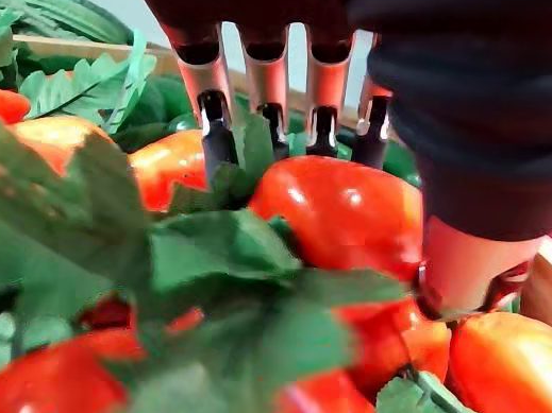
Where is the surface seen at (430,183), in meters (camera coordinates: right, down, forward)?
(0.033, -0.005, 0.065)

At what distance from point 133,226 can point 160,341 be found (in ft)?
0.101

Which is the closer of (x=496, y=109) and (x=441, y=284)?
(x=496, y=109)

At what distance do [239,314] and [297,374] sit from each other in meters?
0.018

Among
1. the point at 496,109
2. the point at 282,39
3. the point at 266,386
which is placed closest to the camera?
the point at 496,109

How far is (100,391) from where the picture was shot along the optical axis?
66mm

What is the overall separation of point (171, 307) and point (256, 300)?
20mm

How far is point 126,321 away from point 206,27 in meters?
0.084

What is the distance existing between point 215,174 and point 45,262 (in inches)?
2.23

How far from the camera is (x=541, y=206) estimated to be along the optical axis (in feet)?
0.188

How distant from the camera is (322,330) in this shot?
74 mm

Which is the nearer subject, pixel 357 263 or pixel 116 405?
pixel 116 405

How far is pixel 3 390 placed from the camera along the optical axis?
6.7 centimetres

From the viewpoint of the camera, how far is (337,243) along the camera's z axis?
9.3cm

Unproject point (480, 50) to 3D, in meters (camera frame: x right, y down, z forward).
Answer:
(0.030, -0.023, 0.045)

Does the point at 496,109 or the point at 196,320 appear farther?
the point at 196,320

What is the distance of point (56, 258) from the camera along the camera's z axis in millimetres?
84

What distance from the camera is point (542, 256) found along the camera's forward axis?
0.122m

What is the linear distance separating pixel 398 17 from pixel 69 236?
8.7 cm

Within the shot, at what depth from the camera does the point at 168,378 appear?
68mm

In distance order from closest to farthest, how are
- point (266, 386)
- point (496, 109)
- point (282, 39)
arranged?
point (496, 109)
point (266, 386)
point (282, 39)

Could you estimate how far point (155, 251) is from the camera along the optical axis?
83 millimetres

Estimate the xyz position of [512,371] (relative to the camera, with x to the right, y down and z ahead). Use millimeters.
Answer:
(67, 47, 86)
